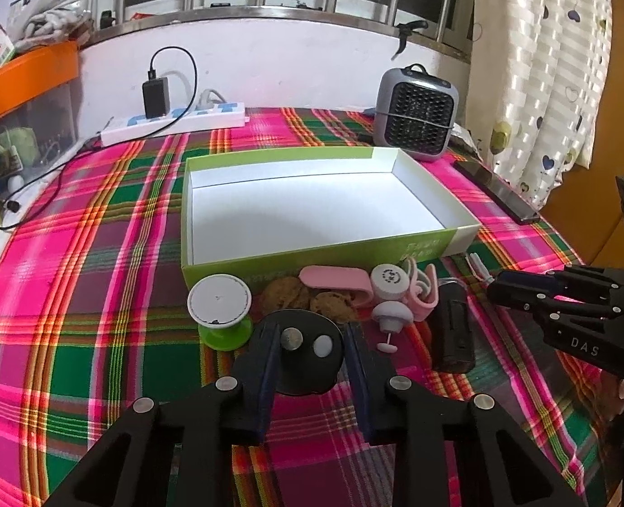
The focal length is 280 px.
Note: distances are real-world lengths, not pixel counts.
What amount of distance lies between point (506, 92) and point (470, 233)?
0.395 meters

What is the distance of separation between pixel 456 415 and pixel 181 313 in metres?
0.160

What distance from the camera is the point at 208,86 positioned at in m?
0.444

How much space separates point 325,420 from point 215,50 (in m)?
0.576

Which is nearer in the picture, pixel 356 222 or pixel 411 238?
pixel 411 238

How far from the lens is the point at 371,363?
0.088 metres

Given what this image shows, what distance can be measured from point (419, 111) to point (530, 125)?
23.53 inches

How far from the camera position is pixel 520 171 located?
703mm

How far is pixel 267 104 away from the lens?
0.504 metres

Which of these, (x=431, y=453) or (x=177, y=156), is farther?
(x=177, y=156)

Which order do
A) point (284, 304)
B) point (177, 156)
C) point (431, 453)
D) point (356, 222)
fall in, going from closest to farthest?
point (431, 453) < point (284, 304) < point (356, 222) < point (177, 156)

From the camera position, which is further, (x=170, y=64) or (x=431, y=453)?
(x=170, y=64)

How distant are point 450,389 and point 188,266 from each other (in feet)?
0.567

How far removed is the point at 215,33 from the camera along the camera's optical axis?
0.374 m

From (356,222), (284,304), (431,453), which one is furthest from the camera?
(356,222)

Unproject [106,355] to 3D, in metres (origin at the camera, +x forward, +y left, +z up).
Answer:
(0.131, 0.128, -0.063)

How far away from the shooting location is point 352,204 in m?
0.270

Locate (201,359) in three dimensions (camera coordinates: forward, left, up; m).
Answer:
(0.143, 0.064, -0.061)

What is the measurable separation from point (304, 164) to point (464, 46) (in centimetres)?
68.4

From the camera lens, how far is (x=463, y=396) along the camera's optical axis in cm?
13.9

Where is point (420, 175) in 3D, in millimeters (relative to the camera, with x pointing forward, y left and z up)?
(284, -120, 87)

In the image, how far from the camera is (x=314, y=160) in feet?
0.939

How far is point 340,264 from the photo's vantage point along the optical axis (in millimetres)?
183
